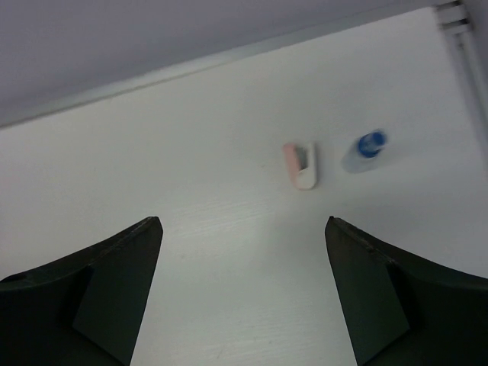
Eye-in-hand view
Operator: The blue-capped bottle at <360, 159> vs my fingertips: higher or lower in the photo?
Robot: Higher
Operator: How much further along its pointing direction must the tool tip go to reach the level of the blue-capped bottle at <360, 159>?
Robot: 8 in
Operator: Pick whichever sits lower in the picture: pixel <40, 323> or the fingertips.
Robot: Pixel <40, 323>
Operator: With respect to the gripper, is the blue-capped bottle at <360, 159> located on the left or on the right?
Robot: Right
